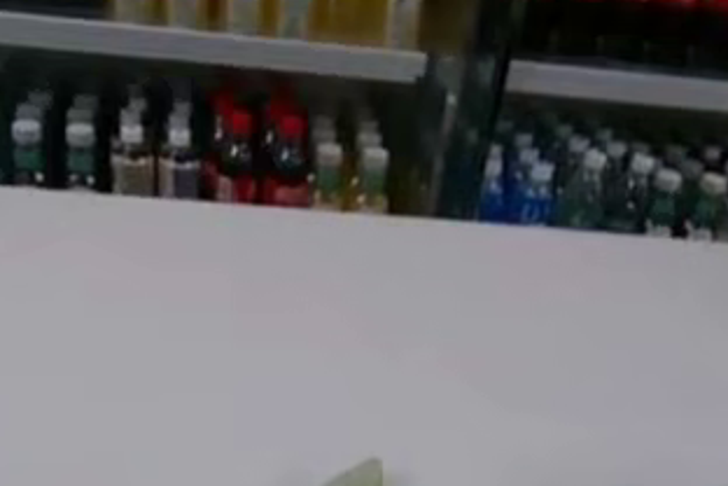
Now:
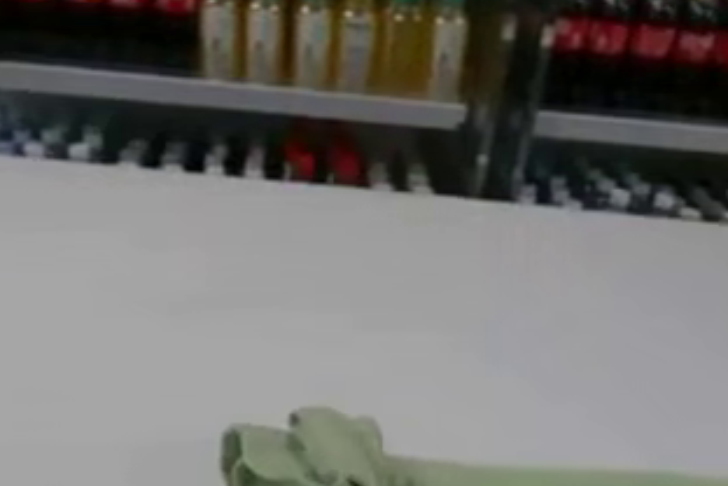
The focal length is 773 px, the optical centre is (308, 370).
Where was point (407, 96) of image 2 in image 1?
[357, 43]
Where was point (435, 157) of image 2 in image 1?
[388, 110]
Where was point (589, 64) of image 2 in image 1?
[567, 6]
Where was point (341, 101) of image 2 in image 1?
[280, 49]
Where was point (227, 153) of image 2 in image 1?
[146, 108]
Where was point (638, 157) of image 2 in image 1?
[611, 110]
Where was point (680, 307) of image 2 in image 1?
out of view
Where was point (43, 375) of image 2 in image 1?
out of view
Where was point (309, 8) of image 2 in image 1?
out of view
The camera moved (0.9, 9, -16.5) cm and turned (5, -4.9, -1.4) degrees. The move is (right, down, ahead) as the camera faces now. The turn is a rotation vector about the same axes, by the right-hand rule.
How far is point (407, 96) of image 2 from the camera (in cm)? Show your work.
Same point in image 1: (357, 43)
Lens distortion: small
With the camera's turn undone = (357, 43) rotated by (-5, 4.9, 1.4) degrees = (428, 119)
Shift in y = 119 − 96 = 23 px
Pixels from centre = 119 − 370 = -251 px
Depth = (focal length × move down − pixels from centre × move ahead) / shift = (773 × 9 − (-251) × (-16.5)) / 23 = (6957 − 4141.5) / 23 = 2815.5 / 23 = 122.4 cm
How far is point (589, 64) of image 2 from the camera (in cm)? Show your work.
Same point in image 1: (567, 6)
Lens distortion: small
With the camera's turn undone = (567, 6) rotated by (-5, 4.9, 1.4) degrees = (640, 82)
Shift in x = 640 − 589 = 51 px
Pixels from centre = 640 − 308 = 332 px
Depth = (focal length × move right − pixels from centre × move ahead) / shift = (773 × 0.9 − 332 × (-16.5)) / 51 = (695.7 − (-5478)) / 51 = 6173.7 / 51 = 121.1 cm
